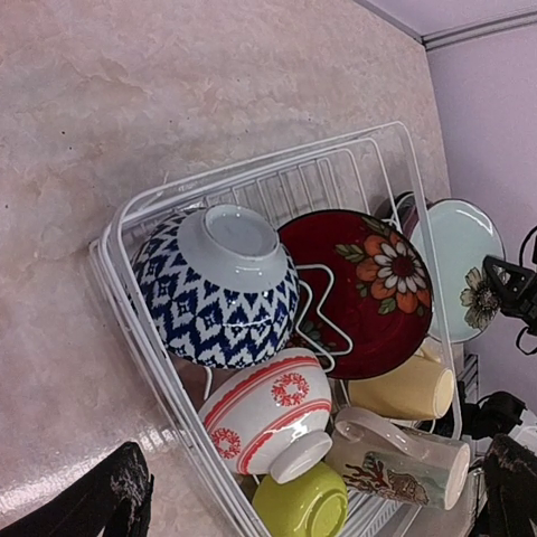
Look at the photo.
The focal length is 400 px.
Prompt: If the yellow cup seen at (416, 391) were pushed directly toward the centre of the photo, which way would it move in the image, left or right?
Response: left

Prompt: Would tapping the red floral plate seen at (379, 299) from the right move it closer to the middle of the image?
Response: yes

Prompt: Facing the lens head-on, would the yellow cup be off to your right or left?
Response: left

